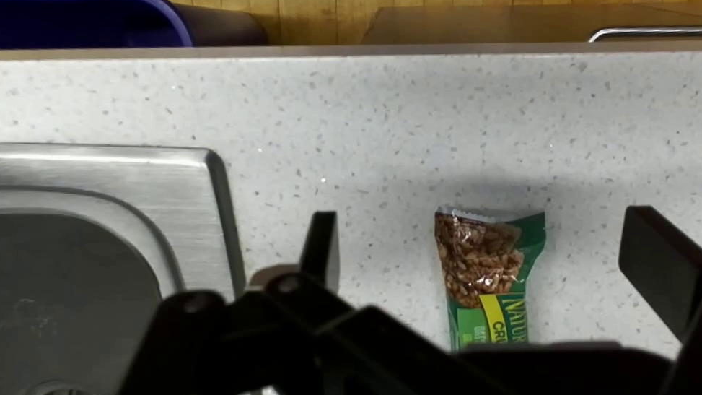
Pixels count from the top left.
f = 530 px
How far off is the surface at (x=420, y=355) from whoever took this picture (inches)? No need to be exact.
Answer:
3 inches from the camera.
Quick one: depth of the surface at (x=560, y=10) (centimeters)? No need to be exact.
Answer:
Its depth is about 95 centimeters.
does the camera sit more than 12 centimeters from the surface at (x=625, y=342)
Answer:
yes
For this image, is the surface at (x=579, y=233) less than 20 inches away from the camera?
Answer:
yes
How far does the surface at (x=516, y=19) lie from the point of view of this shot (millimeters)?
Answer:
About 870 millimeters from the camera.
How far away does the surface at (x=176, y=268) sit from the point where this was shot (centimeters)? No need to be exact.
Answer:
Approximately 29 centimeters.
